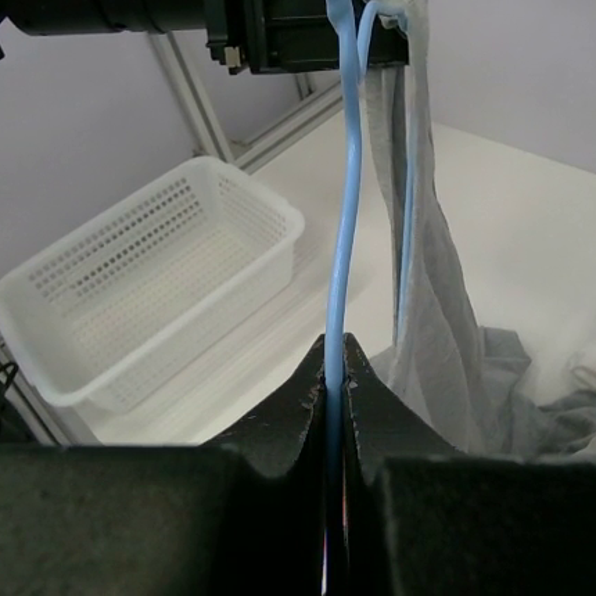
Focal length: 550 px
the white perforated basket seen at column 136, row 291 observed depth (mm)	779
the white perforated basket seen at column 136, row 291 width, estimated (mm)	350
